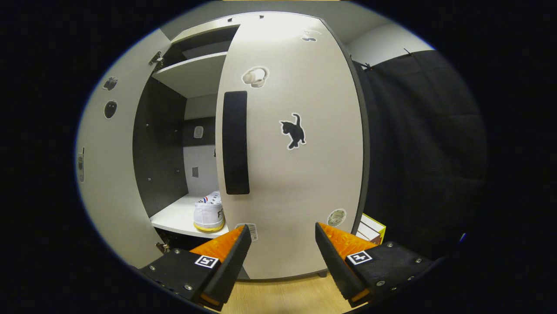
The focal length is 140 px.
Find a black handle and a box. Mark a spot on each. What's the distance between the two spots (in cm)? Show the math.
Black handle: at (235, 141), depth ≈ 14.9 cm
Box: at (370, 226), depth ≈ 28.9 cm
Difference across the image ≈ 38.7 cm
Depth difference = 28.9 - 14.9 = 14.0 cm
Distance = √(difference across the image² + depth difference²) = √(38.7² + 14.0²) = 41.2 cm
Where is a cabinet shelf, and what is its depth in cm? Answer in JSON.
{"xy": [174, 218], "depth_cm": 25.9}
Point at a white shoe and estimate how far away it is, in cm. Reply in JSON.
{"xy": [209, 213], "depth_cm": 22.3}
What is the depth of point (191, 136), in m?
0.494
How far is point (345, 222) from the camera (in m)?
0.235
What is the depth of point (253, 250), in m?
0.205
